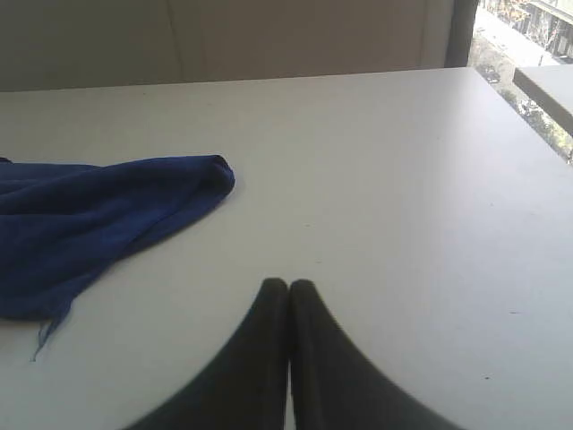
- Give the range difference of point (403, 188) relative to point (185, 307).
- 114 millimetres.
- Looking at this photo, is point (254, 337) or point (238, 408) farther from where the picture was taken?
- Point (254, 337).
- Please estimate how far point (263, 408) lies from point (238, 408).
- 4 millimetres.
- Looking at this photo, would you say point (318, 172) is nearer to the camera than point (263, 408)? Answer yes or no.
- No.
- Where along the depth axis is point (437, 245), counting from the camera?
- 364 millimetres.
